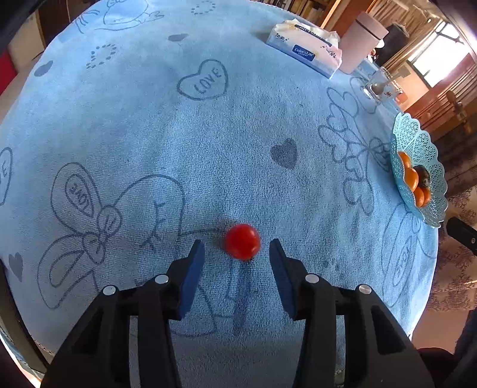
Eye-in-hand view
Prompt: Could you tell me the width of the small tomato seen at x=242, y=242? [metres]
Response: Just about 0.028 m.

